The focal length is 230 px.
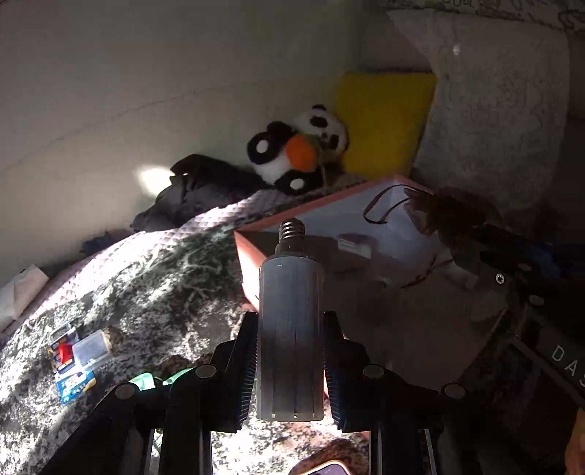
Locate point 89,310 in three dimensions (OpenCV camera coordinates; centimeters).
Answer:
(-39.5, 12.9, 39.2)

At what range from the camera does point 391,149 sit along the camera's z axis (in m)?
0.65

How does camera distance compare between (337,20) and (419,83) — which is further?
(337,20)

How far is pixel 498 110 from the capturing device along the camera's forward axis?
43.2 centimetres

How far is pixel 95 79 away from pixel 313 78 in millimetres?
675

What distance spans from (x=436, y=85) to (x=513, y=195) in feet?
1.16

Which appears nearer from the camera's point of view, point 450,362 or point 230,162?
point 450,362

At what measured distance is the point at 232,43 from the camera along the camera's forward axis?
56.9 cm

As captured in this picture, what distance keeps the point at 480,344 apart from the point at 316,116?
676 millimetres

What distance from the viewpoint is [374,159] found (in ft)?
2.28

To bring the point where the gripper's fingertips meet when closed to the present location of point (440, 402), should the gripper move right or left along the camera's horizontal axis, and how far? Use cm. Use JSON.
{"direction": "right", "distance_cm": 4.4}

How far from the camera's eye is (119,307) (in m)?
0.40

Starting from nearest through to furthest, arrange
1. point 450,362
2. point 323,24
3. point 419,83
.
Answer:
point 450,362
point 419,83
point 323,24

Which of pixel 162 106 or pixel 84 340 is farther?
pixel 162 106

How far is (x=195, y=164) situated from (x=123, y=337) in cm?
49.4

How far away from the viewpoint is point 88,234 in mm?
589

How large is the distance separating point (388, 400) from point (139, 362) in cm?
38.3

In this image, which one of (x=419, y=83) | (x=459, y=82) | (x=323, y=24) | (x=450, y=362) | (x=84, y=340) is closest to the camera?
(x=450, y=362)

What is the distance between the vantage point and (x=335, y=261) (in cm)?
42.4

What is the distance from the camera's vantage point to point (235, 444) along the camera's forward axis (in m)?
0.23

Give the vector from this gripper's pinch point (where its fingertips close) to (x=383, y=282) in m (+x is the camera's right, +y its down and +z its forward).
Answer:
(0.128, 0.019, 0.221)

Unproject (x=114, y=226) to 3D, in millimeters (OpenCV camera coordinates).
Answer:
(-508, -52, 633)

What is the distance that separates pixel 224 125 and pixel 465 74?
2.253 feet

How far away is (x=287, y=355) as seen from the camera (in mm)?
97

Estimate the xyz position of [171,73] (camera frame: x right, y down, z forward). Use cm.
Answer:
(-31.6, -45.0, 53.3)

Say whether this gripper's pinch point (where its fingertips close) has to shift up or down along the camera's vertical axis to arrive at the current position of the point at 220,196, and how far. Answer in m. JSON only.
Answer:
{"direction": "up", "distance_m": 0.156}

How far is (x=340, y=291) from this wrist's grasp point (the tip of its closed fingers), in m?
0.29
